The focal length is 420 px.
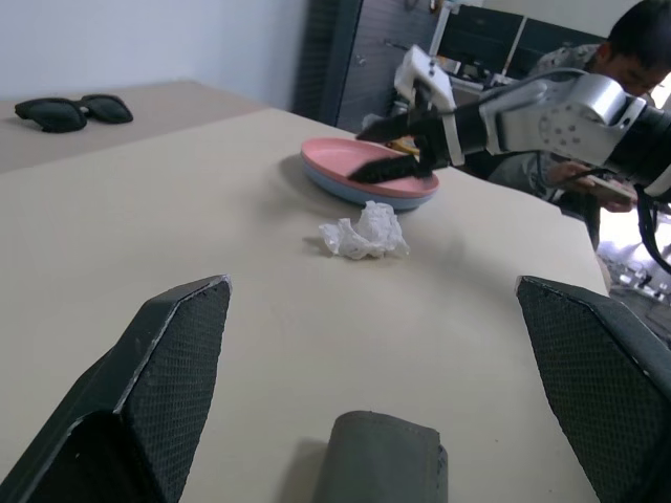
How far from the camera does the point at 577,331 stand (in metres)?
0.076

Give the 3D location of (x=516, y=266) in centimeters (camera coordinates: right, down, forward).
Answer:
(19.9, 1.2, 45.1)

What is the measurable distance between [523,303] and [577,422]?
29mm

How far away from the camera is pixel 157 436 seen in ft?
0.210

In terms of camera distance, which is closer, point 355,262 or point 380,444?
point 380,444

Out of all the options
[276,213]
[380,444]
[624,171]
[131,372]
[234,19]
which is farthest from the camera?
[234,19]

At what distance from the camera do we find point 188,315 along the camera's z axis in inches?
3.08

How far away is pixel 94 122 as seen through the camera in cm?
54.2

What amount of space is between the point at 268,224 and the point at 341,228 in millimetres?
75

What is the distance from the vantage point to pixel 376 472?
17.9 cm

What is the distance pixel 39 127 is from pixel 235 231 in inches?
12.47

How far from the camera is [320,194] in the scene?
0.496 m

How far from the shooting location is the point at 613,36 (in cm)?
93.3

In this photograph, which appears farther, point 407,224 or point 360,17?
point 360,17

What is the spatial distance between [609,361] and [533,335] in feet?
0.085

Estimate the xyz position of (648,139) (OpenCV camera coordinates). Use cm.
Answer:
(25.1, -9.3, 32.5)

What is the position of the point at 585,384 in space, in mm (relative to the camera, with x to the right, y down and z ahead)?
(45, 23, 74)

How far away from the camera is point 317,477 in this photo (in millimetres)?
204

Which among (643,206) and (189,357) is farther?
(643,206)

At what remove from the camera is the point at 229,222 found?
39.4 centimetres

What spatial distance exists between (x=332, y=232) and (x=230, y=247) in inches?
3.74

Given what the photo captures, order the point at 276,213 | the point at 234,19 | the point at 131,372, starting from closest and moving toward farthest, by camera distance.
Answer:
the point at 131,372 → the point at 276,213 → the point at 234,19

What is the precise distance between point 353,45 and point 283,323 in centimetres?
96.8
